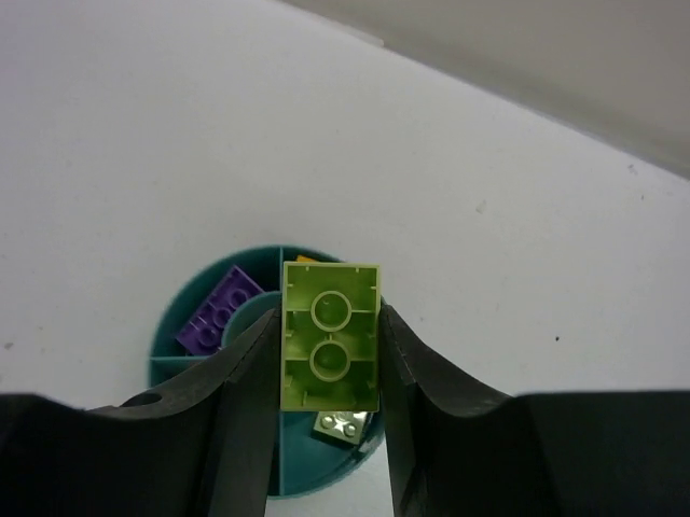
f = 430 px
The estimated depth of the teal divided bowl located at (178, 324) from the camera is 27 centimetres.
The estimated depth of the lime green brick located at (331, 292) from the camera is 13 centimetres.
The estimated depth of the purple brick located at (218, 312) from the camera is 27 centimetres.
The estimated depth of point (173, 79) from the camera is 47 centimetres.
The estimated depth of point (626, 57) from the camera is 47 centimetres.
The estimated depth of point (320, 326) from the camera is 13 centimetres.
